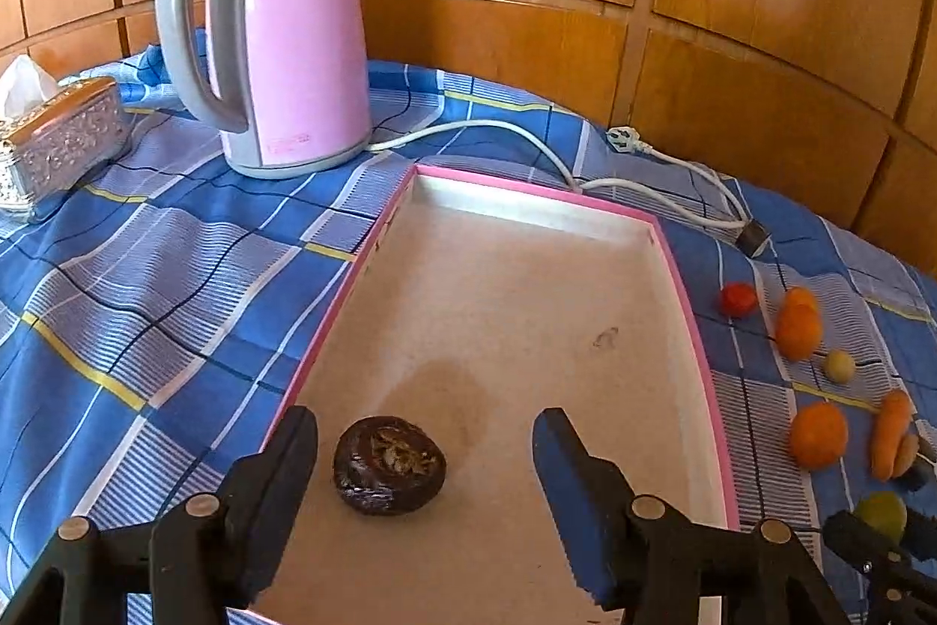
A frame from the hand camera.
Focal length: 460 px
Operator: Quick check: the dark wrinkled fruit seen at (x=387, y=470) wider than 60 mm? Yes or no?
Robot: No.
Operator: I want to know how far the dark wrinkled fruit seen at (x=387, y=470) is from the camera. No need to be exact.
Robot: 160 mm.
